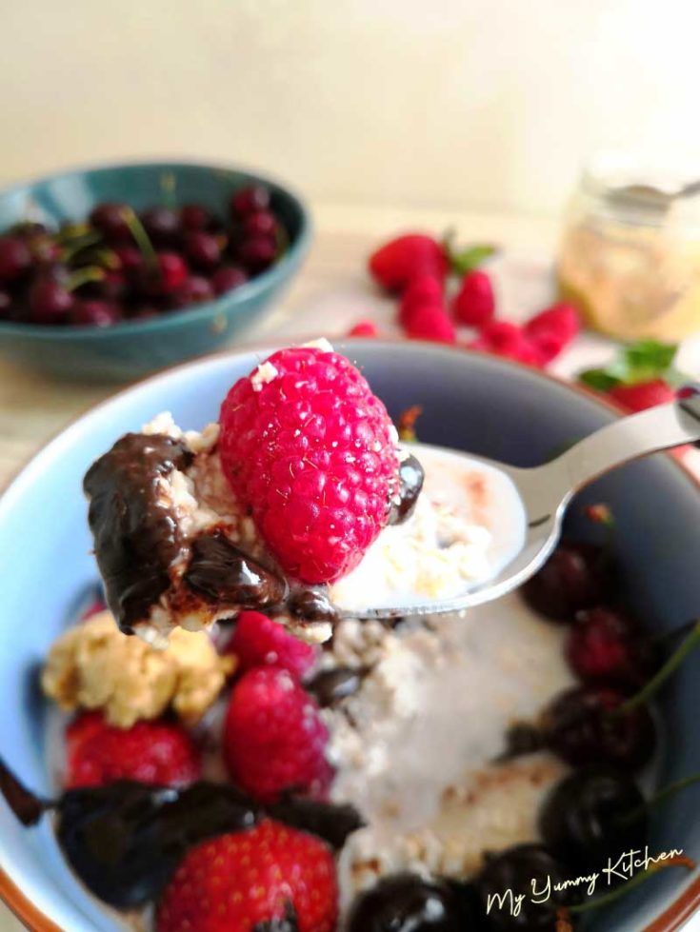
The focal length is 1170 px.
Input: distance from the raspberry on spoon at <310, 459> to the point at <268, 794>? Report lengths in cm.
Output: 5.8 centimeters
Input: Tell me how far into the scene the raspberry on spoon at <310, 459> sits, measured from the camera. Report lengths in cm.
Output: 14.2 centimeters
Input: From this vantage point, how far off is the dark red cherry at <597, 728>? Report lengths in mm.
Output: 174 millimeters
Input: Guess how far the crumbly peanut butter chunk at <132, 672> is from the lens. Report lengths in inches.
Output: 6.9 inches
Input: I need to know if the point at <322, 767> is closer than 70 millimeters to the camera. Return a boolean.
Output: False
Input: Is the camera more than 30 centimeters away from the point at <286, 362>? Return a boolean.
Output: False
